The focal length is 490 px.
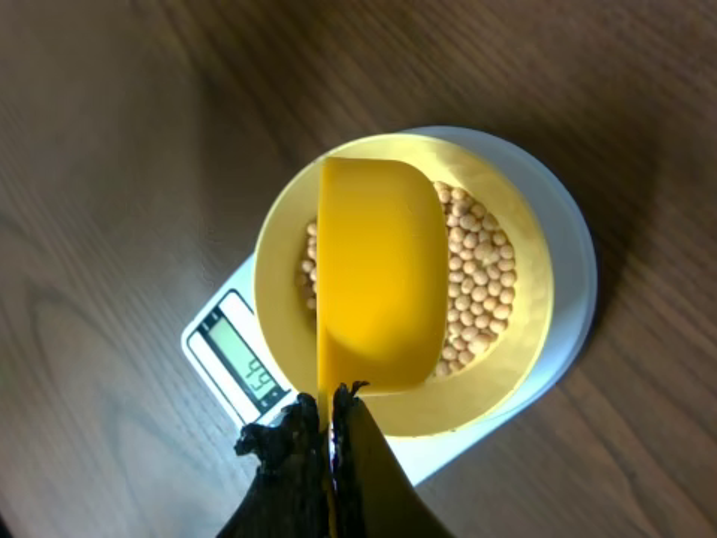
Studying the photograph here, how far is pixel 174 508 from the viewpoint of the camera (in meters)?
0.32

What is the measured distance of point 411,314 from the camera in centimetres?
11.8

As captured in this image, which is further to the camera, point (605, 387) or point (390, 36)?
point (390, 36)

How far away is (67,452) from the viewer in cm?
34.9

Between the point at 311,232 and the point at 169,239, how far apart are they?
0.14 m

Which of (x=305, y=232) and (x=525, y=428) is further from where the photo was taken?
(x=525, y=428)

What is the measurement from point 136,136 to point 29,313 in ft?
0.55

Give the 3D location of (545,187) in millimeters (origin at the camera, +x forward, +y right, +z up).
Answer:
(216, 80, 35)

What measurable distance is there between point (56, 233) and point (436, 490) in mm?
318

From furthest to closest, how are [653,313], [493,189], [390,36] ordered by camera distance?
[390,36] → [653,313] → [493,189]

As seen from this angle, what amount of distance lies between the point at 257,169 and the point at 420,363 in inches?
8.29

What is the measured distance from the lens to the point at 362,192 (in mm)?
122

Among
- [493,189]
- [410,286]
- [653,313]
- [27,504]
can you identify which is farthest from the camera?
[27,504]

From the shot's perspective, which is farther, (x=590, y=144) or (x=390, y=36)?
(x=390, y=36)

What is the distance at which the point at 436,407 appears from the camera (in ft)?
0.67

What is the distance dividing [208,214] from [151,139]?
69mm

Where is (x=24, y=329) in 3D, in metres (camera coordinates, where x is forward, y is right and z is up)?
(0.357, -0.264, -0.048)

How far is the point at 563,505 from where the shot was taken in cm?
25.5

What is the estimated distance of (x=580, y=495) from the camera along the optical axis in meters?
0.25

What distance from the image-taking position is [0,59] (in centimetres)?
35.7

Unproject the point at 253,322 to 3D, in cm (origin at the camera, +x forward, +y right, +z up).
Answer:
(27.6, -6.1, -3.1)

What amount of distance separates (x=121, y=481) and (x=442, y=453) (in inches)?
9.36

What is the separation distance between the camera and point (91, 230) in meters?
0.34
